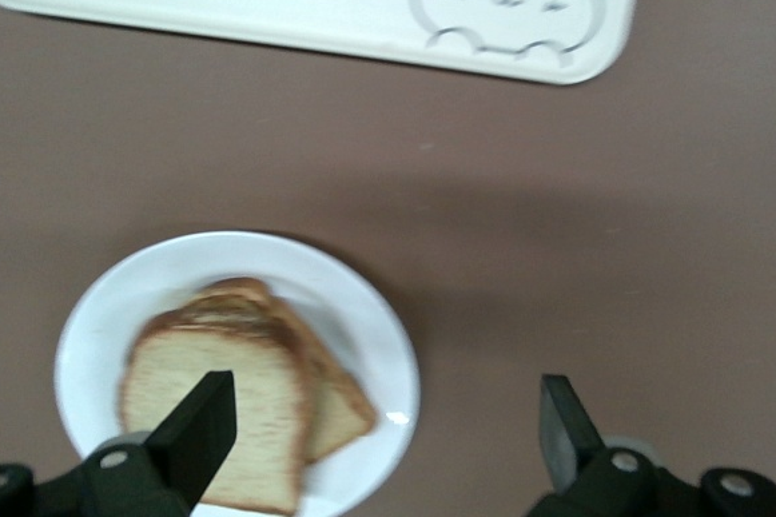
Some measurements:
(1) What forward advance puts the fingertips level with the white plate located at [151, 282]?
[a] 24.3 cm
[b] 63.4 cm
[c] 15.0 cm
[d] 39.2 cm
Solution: c
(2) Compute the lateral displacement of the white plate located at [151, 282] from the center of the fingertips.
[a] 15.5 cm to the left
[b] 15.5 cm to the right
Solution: a
